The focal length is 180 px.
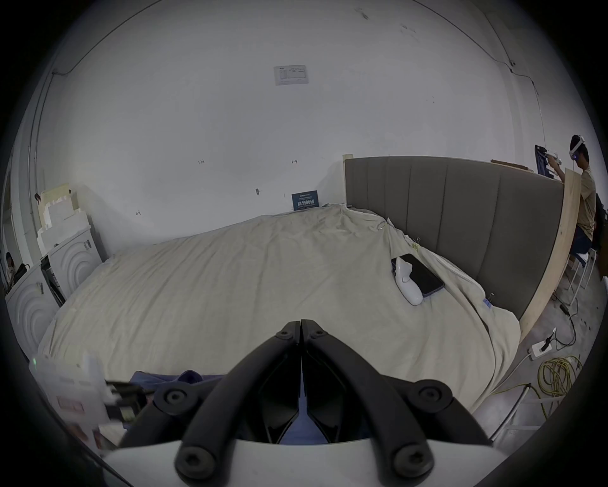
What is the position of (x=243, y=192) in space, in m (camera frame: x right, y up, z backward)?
(-0.401, 0.337, -1.122)

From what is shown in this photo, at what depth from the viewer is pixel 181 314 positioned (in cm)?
40.1

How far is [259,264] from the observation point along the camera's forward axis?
23.50 inches

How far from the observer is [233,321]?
380 mm

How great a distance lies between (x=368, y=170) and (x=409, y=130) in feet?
2.839

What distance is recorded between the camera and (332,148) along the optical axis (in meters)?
1.107

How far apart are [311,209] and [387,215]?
0.548 m

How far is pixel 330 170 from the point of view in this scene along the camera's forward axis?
45.95 inches

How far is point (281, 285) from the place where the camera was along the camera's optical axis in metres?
0.482

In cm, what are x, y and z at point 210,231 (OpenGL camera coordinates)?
(-61.1, 7.8, -106.7)

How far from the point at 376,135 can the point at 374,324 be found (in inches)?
51.42

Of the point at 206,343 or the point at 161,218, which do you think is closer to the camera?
the point at 206,343

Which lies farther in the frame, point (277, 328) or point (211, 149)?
point (211, 149)

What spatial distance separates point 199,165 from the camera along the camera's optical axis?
0.986 meters

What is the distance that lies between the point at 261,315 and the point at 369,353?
0.822ft

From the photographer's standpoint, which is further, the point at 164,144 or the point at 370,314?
the point at 164,144

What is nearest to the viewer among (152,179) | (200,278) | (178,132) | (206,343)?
(206,343)

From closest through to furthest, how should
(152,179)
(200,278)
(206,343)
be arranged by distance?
1. (206,343)
2. (200,278)
3. (152,179)

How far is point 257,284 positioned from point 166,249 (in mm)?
797

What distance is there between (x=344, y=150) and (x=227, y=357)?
128.5 centimetres

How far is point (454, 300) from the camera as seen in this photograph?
12.24 inches

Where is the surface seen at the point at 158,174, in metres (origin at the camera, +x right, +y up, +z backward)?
(-1.020, 0.484, -0.933)

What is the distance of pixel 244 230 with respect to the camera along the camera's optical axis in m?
0.960
